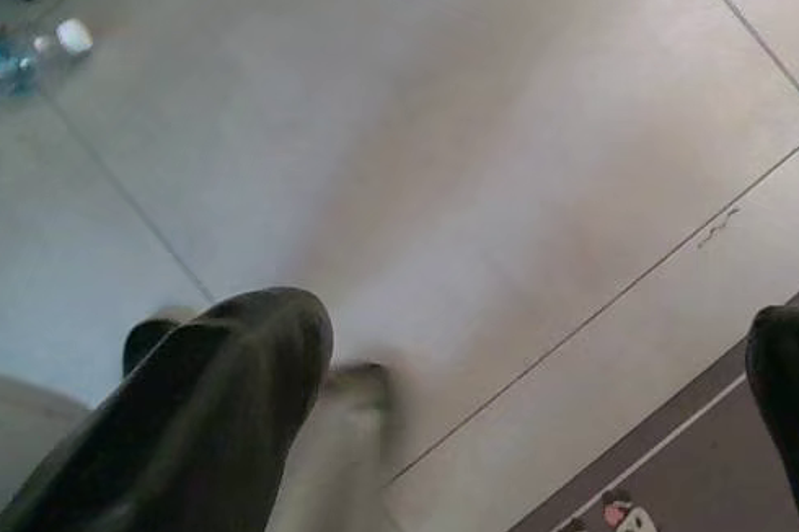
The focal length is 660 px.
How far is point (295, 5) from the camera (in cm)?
61.0
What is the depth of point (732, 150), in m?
0.626
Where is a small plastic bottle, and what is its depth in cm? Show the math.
Pixel: (7, 66)
Endpoints: (16, 34), (32, 90)
Span in the image = sqrt((32 - 16)^2 + (90 - 34)^2) = 58 px
True span: about 5.2 cm
Distance from the camera = focal length * true span / span in the image = 660 * 5.2 / 58 = 59.2 cm
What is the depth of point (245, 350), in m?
0.075
